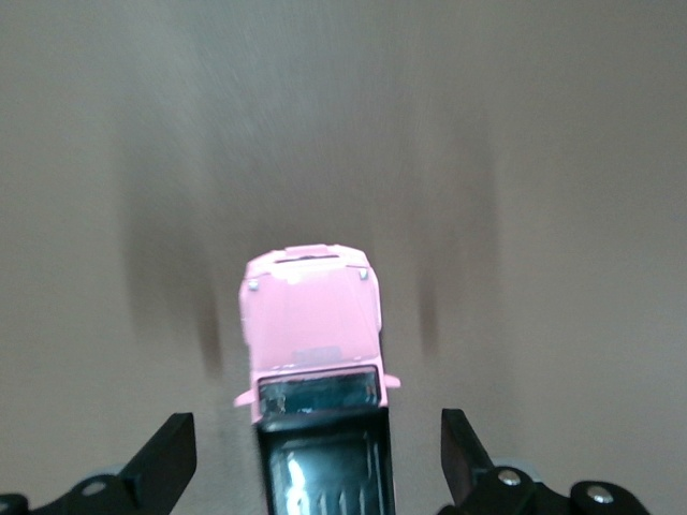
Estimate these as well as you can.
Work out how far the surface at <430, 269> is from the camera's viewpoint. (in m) Its depth is about 0.176 metres.
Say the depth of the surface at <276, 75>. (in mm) 162 millimetres.
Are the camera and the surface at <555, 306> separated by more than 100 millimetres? yes
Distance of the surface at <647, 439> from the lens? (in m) Its depth is about 0.195 metres.
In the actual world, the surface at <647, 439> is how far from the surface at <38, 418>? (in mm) Straight line: 270 millimetres.
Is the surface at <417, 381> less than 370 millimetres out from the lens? yes
